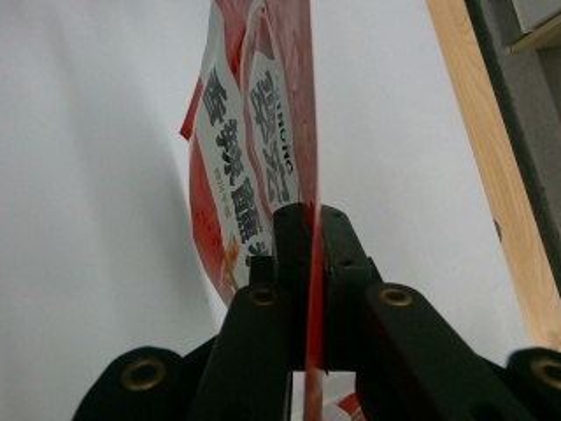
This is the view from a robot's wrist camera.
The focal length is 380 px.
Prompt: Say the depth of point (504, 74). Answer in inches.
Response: Maybe 53.6in.

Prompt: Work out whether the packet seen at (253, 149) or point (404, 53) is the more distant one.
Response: It's point (404, 53).

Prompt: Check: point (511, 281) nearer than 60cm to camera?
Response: yes

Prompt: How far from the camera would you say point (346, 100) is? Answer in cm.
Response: The camera is 39.3cm from point (346, 100).

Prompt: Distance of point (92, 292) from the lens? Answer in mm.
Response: I'd estimate 286mm.

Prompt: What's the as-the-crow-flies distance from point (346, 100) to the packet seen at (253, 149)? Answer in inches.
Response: Somewhere around 10.9in.

